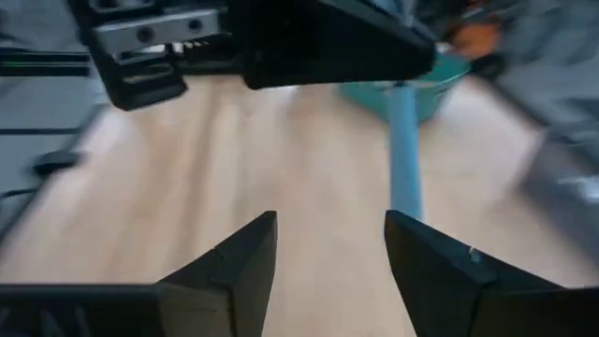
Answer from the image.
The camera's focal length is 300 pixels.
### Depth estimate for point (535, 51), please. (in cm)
315.8

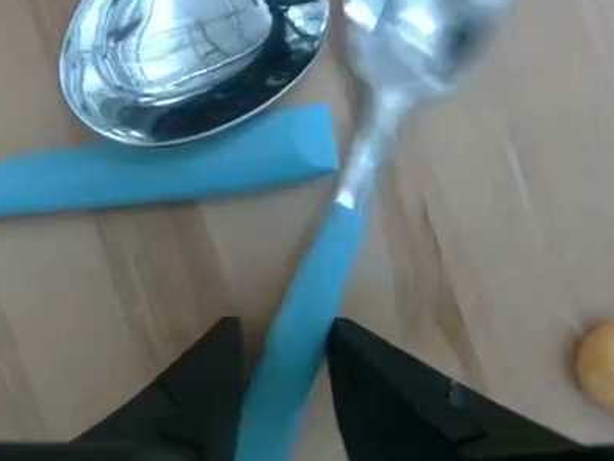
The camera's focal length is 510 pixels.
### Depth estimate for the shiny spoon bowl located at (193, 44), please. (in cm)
8.6

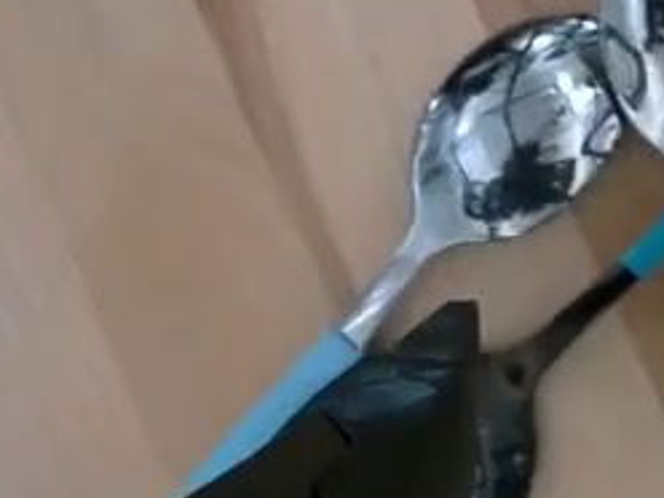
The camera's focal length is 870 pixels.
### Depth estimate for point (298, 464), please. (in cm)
6.8

